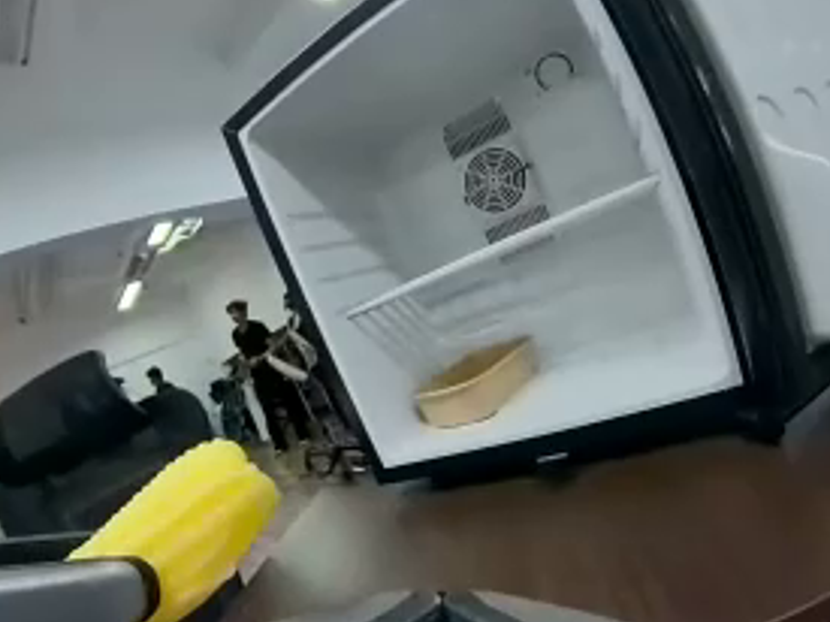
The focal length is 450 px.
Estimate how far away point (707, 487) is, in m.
0.319
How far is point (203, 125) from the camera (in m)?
3.033
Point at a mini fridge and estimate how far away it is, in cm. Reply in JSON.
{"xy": [668, 182], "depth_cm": 32.6}
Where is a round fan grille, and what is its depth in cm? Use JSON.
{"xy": [493, 176], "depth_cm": 57.7}
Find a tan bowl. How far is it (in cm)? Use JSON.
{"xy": [487, 378], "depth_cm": 50.0}
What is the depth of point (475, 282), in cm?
63.8
